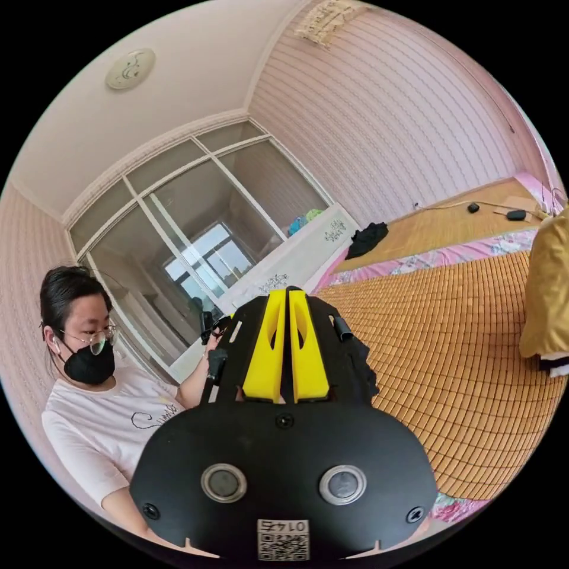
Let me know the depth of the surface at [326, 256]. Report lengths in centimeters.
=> 169 cm
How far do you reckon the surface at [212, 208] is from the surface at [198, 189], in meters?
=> 0.27 m
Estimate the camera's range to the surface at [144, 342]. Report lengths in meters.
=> 1.09 m
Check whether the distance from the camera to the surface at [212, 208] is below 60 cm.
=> No
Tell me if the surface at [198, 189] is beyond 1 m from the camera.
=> Yes
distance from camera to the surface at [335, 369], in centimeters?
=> 6 cm
